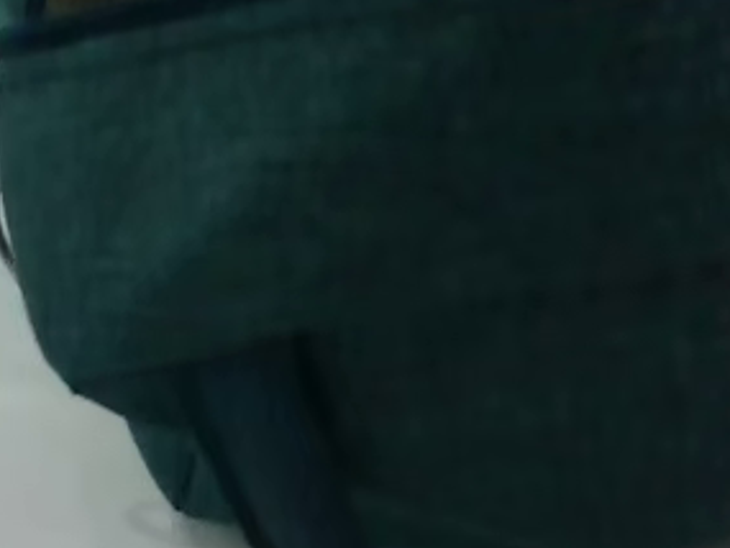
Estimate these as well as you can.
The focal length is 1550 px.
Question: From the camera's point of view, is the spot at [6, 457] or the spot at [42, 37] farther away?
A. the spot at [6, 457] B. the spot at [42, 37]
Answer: A

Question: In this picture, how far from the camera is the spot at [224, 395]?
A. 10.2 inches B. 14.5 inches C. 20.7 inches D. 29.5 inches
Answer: A

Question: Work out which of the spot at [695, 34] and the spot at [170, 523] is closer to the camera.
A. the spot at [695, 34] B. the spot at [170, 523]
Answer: A

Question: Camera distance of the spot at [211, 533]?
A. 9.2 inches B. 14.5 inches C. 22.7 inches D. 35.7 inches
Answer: B

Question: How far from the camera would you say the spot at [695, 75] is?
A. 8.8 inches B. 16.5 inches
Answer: A

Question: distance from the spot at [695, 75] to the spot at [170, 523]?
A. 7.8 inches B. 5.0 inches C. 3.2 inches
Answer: A

